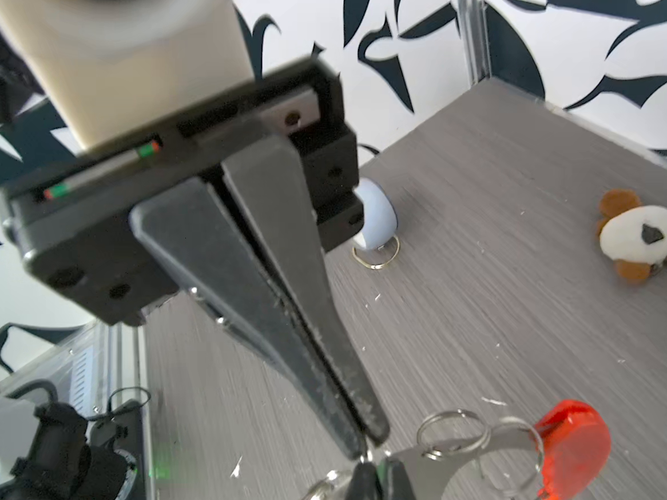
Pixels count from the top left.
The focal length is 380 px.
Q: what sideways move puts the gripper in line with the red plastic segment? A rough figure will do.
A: right by 6 centimetres
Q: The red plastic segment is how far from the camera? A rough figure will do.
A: 12 centimetres
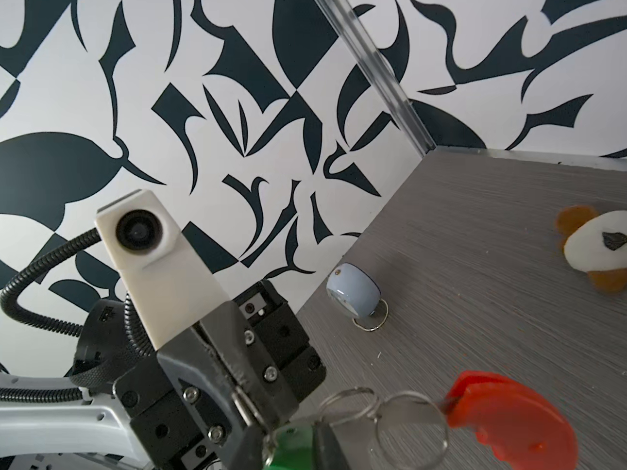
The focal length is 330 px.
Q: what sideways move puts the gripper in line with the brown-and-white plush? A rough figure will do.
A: right by 34 centimetres
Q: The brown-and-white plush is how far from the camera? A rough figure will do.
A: 34 centimetres
